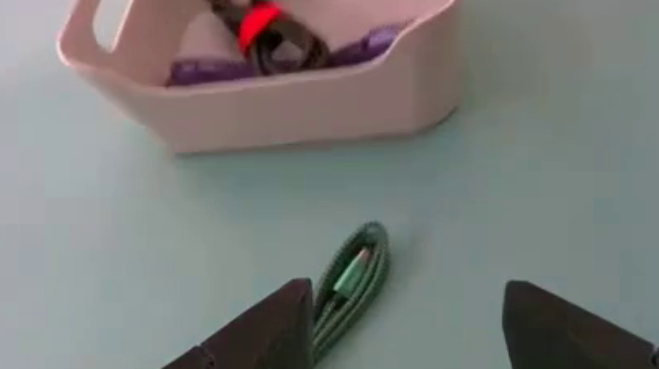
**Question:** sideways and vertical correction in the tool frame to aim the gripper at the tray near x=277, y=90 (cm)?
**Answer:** 5.4 cm left, then 2.1 cm up

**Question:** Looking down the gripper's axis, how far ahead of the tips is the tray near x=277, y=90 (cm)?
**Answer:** roughly 17.5 cm

